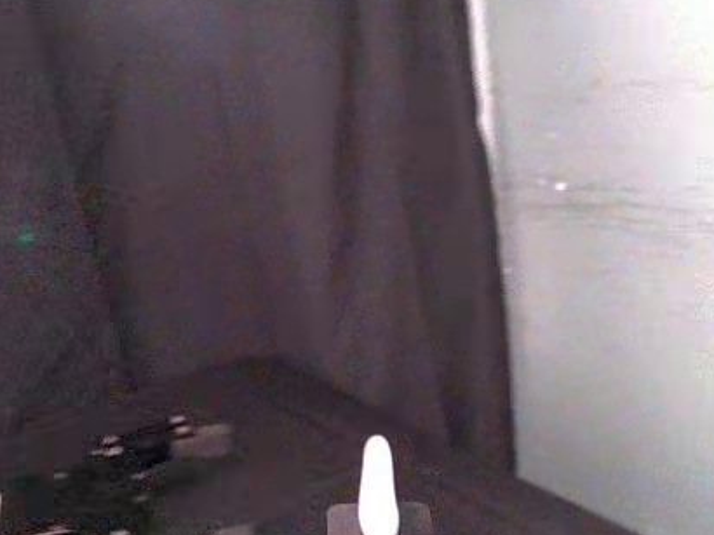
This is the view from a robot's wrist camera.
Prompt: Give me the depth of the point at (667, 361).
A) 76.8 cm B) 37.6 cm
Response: A

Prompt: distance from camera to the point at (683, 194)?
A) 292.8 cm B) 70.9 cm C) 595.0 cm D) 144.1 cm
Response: B

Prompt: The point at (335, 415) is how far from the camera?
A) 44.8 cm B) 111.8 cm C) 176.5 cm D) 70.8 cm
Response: D

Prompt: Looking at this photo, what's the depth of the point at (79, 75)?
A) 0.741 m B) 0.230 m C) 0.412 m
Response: A

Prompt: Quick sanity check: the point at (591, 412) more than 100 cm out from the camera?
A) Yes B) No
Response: B

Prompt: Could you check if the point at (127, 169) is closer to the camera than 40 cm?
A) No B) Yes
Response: A

